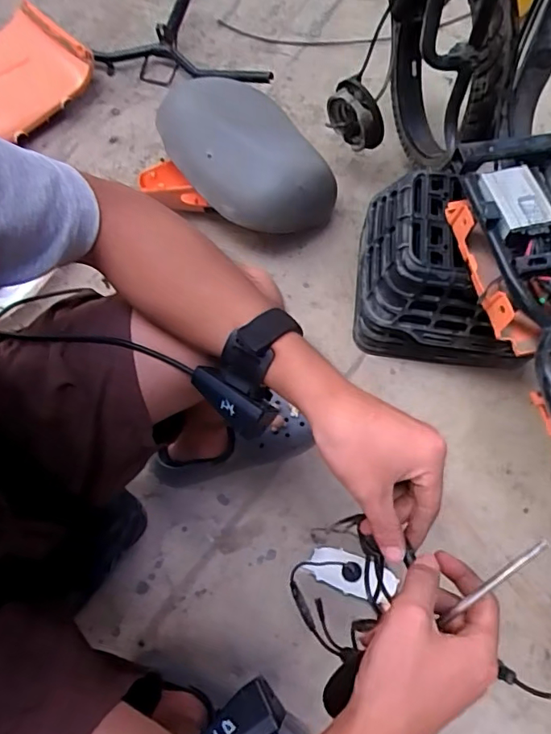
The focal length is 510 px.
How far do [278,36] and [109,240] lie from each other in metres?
1.001

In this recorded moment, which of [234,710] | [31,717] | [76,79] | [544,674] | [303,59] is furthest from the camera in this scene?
[303,59]

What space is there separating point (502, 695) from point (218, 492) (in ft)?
1.594

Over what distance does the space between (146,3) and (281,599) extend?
1274 millimetres

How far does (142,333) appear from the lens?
426mm

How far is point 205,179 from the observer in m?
0.878

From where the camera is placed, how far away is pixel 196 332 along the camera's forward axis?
0.376 m

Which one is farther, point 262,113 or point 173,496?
point 262,113

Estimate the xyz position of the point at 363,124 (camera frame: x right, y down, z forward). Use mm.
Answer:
(148, -408, 859)

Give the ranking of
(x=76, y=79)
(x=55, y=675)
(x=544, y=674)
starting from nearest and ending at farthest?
(x=55, y=675)
(x=544, y=674)
(x=76, y=79)

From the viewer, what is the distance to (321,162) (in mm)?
867

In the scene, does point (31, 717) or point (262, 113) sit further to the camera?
point (262, 113)

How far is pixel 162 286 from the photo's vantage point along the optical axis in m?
0.369

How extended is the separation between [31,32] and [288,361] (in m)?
1.096

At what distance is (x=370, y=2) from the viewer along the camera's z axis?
1.159 metres

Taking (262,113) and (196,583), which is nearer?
(196,583)

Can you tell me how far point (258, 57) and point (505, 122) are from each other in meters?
0.628

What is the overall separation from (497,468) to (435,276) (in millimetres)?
346

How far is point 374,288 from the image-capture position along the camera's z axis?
2.545ft

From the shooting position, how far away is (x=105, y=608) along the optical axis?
2.431 ft

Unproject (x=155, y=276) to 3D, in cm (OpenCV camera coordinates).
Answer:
(-8.6, -6.5, 36.8)

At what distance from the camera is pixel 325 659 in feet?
2.332

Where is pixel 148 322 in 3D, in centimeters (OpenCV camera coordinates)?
(-10.5, -3.7, 42.4)
